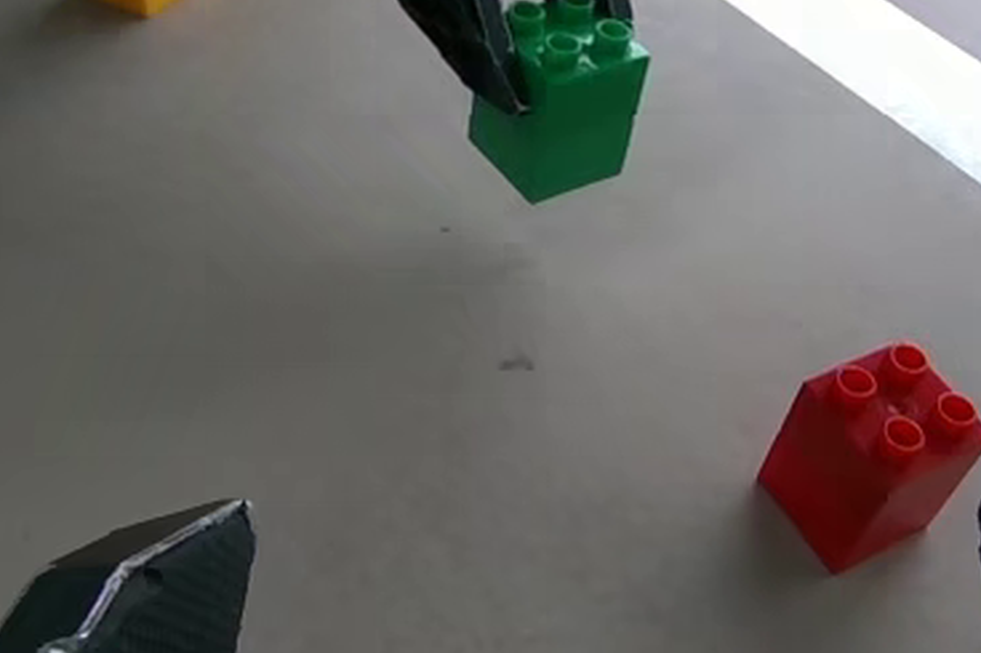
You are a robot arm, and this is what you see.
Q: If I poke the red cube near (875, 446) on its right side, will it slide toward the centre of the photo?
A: yes
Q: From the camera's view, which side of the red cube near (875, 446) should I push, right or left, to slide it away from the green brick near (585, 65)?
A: left
